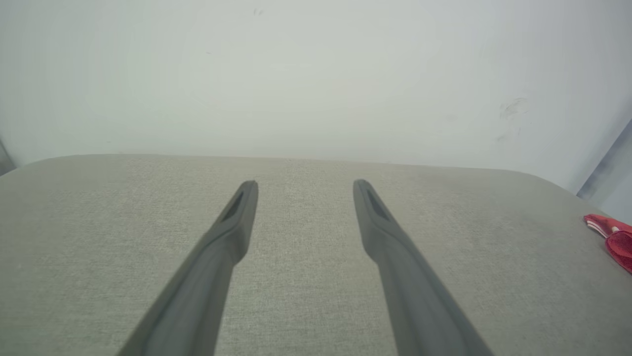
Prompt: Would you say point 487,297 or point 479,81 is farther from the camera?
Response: Point 479,81.

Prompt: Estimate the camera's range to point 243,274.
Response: 23.4 cm.

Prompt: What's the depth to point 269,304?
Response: 21.2 cm.

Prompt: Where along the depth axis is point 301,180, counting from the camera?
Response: 39.8 cm.

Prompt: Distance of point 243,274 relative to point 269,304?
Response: 4.1 cm.

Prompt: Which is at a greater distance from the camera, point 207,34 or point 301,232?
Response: Point 207,34.

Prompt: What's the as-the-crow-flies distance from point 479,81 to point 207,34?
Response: 69.9 cm.

